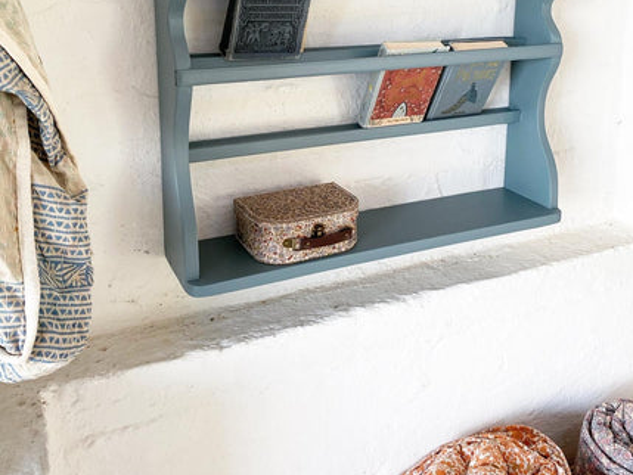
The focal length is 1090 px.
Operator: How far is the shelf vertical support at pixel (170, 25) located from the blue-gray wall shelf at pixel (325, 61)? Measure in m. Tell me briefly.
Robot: Around 0.28 meters, point to point.
